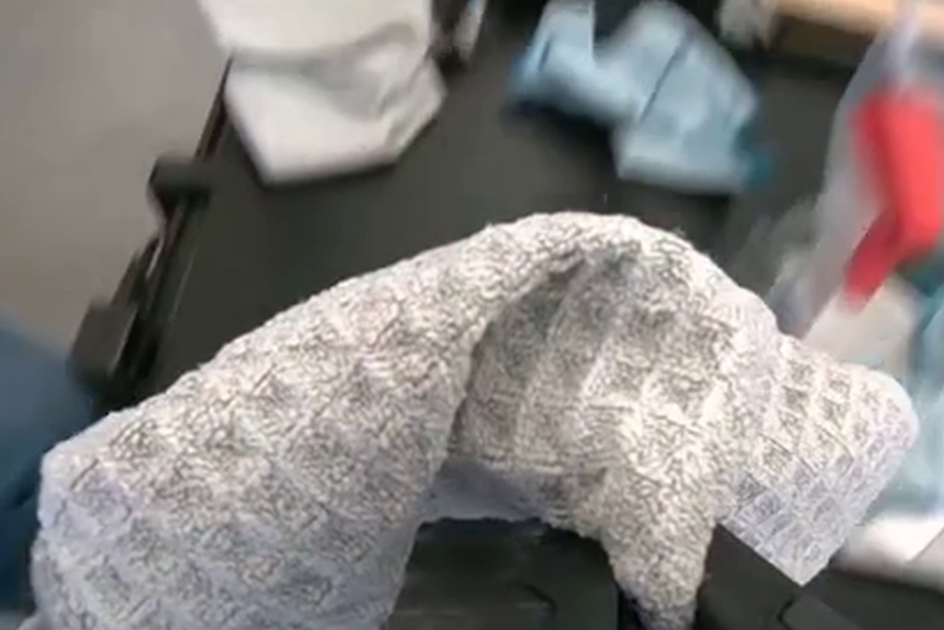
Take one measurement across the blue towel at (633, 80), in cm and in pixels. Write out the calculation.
True span ~ 22.7 cm
Edges: (544, 13), (760, 175)
Span in pixels = sqrt((760 - 544)**2 + (175 - 13)**2) = 270 px
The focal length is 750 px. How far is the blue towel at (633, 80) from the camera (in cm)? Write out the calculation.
Depth = focal length * true span / span in pixels = 750 * 22.7 / 270 = 63.1 cm
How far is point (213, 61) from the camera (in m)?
1.618
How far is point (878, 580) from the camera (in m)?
0.510
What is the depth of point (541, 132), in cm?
62.0
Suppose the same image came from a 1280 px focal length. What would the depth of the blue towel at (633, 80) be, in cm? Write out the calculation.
Depth = focal length * true span / span in pixels = 1280 * 22.7 / 270 = 107.6 cm
